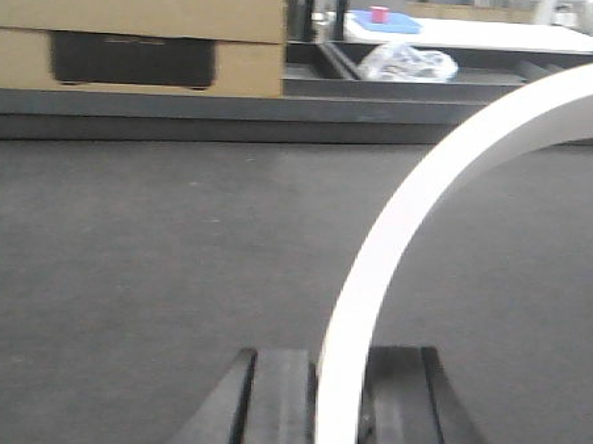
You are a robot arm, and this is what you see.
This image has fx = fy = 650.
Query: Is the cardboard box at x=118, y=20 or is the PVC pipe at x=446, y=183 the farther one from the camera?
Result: The cardboard box
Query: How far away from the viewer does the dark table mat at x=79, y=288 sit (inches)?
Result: 26.2 inches
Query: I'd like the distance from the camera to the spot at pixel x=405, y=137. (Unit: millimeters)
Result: 1116 millimeters
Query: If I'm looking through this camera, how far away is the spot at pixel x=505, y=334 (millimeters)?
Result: 643 millimeters
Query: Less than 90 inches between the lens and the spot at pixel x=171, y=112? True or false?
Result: True
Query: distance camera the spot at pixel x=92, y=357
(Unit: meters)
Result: 0.570 meters
